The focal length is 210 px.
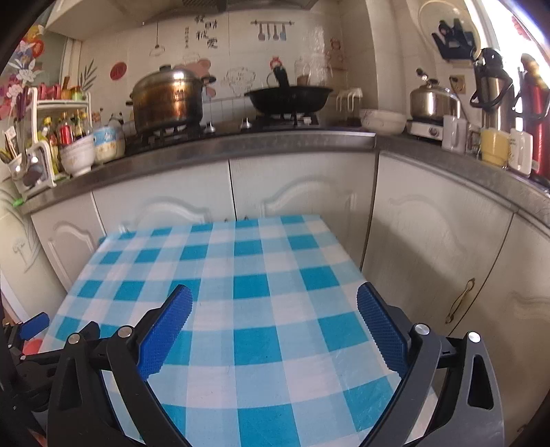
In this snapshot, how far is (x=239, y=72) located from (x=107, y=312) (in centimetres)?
103.5

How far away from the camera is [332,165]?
0.54 meters

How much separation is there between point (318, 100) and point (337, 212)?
38.4 centimetres

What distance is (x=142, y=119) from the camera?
51.7cm

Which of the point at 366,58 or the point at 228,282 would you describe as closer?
the point at 228,282

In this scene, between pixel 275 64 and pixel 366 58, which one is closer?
pixel 366 58

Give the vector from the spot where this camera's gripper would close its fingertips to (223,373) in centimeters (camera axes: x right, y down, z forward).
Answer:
(-6.2, 13.2, 6.7)

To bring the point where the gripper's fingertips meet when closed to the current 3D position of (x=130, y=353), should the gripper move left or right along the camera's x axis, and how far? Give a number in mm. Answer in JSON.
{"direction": "left", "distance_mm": 56}

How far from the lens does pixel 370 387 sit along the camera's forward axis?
0.17m

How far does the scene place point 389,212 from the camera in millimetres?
537

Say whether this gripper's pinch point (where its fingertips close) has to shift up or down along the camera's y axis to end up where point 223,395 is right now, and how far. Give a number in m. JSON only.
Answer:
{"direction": "down", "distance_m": 0.146}

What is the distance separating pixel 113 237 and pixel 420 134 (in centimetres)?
100.2

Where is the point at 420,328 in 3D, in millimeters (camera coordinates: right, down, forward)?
(60, 42, 66)

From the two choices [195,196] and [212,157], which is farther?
[195,196]

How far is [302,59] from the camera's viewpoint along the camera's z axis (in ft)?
2.64

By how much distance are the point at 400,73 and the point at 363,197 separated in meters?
0.70

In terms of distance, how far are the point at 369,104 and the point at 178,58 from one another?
3.031ft

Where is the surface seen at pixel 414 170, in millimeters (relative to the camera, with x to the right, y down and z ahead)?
(327, -135, 413)

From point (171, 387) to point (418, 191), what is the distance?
22.88 inches

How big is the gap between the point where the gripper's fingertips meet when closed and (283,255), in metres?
0.28

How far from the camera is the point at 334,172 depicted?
55.1 cm

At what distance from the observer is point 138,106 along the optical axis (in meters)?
0.49

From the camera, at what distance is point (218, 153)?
44.6 cm

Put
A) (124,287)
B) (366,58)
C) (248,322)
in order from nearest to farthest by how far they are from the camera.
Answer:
(248,322), (124,287), (366,58)

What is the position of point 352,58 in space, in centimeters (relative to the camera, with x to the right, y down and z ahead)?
(38.6, -85.9, 76.5)

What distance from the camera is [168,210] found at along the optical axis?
506mm

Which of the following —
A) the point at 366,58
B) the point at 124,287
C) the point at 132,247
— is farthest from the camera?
the point at 366,58
